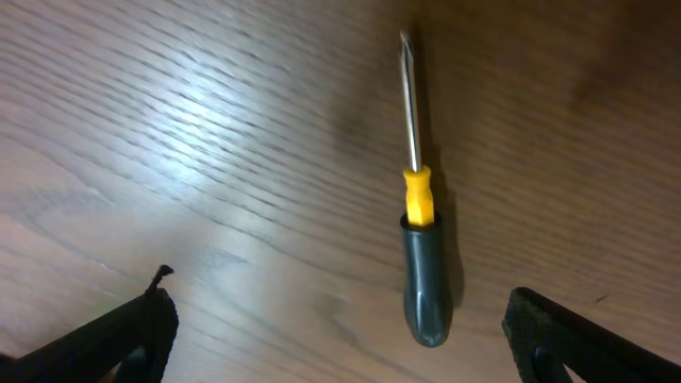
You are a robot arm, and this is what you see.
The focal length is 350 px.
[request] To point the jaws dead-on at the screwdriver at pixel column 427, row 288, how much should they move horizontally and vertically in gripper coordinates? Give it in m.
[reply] Go 0.040 m right and 0.032 m down.
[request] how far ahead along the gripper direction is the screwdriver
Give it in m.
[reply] Still 0.049 m.
